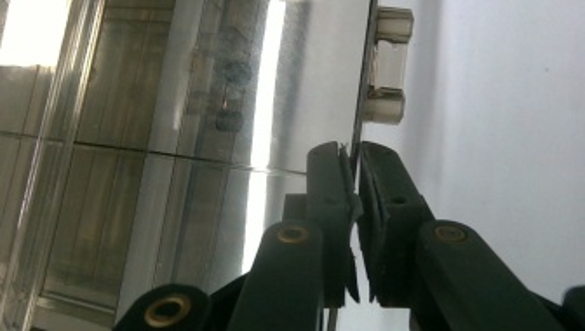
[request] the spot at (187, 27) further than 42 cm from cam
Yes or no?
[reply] No.
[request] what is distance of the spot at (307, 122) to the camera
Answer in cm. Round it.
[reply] It's 20 cm away.
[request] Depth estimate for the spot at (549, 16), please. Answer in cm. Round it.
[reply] The spot at (549, 16) sits about 18 cm away.
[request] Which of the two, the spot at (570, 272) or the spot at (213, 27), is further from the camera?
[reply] The spot at (213, 27) is more distant.
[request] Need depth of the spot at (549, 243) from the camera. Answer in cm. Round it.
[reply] Estimated at 17 cm.
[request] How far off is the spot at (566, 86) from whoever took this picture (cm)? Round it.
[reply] 17 cm from the camera.
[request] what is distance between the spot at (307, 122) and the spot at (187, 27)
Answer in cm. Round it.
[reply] My estimate is 9 cm.
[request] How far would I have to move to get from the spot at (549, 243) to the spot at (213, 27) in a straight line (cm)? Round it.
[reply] ~20 cm
